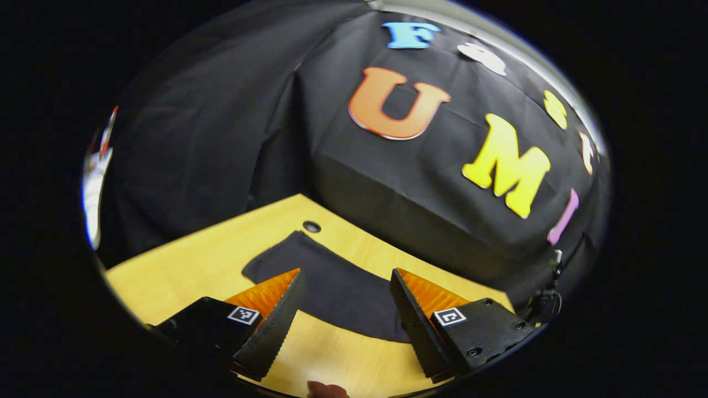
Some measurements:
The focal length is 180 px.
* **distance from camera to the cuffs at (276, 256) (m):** 0.296
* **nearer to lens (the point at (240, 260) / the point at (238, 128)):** point at (240, 260)
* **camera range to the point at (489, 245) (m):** 0.445
